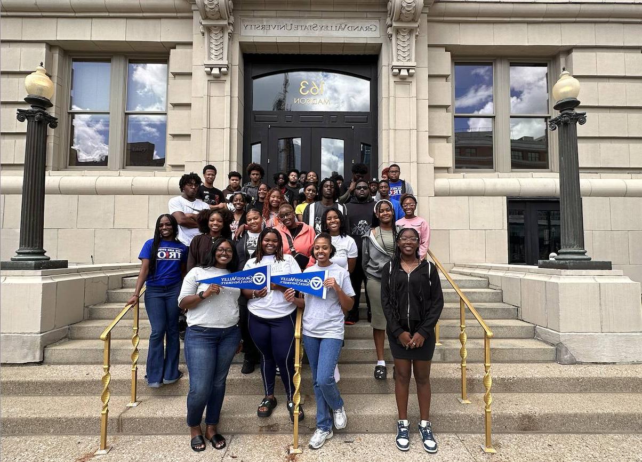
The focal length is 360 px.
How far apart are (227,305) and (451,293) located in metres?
4.39

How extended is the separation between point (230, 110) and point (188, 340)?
6576mm

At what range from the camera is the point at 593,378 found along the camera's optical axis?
4.66m

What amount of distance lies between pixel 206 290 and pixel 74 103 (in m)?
8.93

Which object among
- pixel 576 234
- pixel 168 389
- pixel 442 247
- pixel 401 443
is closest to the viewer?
pixel 401 443

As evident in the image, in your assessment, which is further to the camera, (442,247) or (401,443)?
(442,247)

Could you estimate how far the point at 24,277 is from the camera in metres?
5.31

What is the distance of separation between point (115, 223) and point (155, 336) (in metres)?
5.63

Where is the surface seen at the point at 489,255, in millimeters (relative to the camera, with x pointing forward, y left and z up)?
(8953, -4135, -596)

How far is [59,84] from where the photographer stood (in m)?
9.36

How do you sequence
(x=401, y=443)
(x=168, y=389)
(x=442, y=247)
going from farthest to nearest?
(x=442, y=247) > (x=168, y=389) > (x=401, y=443)

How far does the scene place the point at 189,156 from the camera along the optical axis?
897 centimetres

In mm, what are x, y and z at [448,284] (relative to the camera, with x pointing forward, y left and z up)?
(7059, -2465, -1028)

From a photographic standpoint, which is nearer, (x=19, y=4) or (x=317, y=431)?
(x=317, y=431)

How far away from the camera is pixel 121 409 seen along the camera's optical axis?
414 centimetres

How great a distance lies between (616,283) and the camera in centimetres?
526

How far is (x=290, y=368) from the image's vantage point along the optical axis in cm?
405

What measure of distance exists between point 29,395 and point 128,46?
8333 mm

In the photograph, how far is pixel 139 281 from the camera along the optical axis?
14.1 feet

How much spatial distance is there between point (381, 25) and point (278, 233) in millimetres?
7306

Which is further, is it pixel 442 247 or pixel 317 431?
pixel 442 247

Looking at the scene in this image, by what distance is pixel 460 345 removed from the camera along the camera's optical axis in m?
5.34

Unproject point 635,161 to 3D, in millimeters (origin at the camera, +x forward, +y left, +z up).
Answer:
(9148, -7895, 1748)
